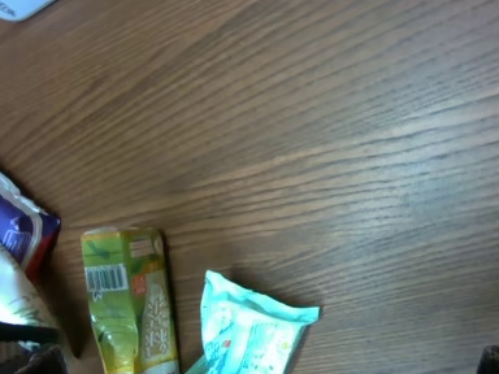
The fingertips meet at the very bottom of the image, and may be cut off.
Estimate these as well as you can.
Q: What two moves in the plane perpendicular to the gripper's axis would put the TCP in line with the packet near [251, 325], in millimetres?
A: 13mm to the left / 123mm down.
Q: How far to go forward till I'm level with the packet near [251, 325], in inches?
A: ~6.5in.
